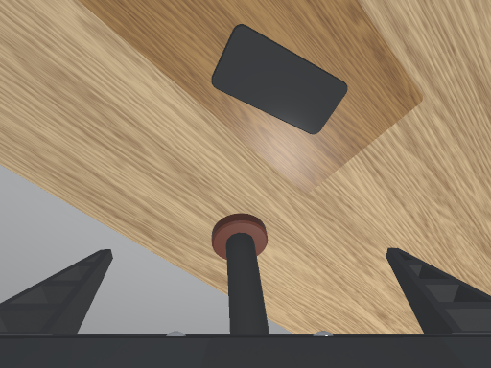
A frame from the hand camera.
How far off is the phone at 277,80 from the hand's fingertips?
29.7cm
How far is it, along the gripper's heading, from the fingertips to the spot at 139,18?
27.9cm
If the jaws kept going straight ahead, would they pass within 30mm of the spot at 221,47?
No
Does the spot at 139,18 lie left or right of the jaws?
Left
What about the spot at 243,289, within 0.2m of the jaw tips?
No
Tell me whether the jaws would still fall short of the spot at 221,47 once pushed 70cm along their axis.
No
